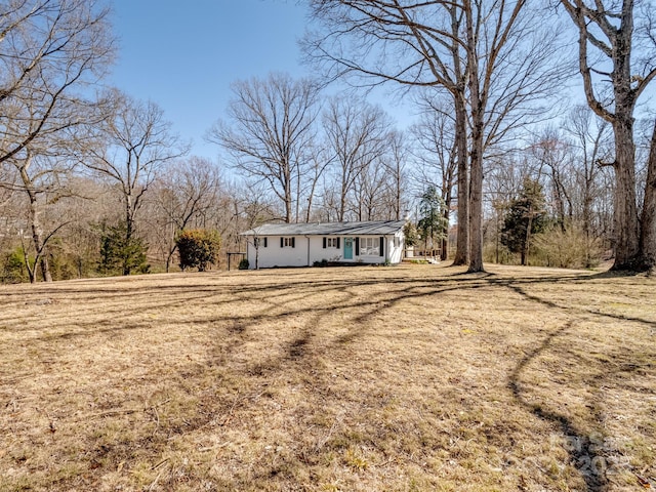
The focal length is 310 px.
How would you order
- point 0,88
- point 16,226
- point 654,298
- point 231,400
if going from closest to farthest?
point 231,400, point 654,298, point 0,88, point 16,226

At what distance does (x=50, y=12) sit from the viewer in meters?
7.67

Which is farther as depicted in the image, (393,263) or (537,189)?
(537,189)

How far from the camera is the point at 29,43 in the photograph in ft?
25.2

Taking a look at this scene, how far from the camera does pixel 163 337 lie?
367 centimetres

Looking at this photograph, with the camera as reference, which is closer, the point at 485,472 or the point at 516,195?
the point at 485,472

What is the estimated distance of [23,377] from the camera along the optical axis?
2633 mm

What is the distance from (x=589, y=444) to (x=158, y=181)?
2711 cm

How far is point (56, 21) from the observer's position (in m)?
7.77

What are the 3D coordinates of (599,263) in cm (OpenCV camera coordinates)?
(1556, 103, 1756)

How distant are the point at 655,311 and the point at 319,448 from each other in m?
5.50

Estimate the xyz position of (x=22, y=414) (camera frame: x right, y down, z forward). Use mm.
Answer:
(-2094, 1154, 2094)

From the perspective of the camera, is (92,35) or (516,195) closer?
(92,35)

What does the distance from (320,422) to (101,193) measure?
56.5 ft

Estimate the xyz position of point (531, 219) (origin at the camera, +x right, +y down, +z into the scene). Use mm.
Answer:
(15035, -1931, 22609)

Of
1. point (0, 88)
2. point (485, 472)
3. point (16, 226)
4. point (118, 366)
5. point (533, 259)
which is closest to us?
point (485, 472)

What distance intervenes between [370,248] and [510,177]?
1769 centimetres

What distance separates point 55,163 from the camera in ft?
32.0

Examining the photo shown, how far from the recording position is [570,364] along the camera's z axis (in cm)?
283

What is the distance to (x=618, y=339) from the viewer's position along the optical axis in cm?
339

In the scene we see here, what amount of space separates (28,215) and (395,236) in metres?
19.2

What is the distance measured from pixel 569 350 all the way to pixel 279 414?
9.87ft

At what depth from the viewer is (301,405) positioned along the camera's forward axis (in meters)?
2.23
